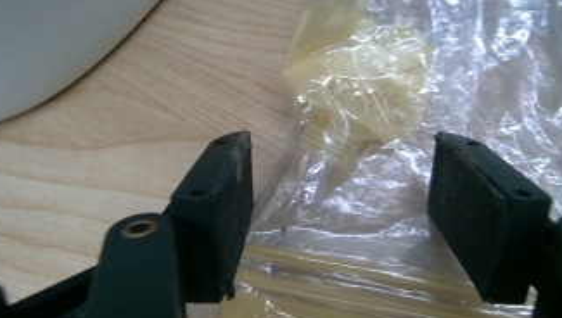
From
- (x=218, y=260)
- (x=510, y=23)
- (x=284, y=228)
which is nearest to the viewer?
(x=218, y=260)

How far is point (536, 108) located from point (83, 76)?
14.8cm

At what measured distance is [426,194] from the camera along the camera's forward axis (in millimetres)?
95

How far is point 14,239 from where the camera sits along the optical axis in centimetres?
11.7

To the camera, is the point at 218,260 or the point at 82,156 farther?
the point at 82,156

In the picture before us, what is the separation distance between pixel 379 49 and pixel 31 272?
0.388ft

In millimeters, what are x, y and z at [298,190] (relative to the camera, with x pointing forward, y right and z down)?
(96, 5, 8)

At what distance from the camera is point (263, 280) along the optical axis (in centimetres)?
8.7

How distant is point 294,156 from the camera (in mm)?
100

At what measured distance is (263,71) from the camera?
133mm

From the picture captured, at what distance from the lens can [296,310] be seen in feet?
0.28

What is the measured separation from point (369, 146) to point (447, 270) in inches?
1.41

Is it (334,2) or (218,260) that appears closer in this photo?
(218,260)

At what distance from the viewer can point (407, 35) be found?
114 mm

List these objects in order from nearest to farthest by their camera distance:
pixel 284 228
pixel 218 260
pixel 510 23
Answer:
pixel 218 260
pixel 284 228
pixel 510 23

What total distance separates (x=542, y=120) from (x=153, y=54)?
0.13m

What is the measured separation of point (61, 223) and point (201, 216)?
0.07 m

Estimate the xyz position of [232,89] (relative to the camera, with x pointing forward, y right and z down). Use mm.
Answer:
(131, -16, -24)

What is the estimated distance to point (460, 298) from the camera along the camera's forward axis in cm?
8.2

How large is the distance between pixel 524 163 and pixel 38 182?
14.3 cm

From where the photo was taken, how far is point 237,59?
0.14 meters

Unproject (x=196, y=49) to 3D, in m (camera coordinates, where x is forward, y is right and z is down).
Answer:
(0.141, -0.031, -0.041)

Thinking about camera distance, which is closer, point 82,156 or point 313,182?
point 313,182
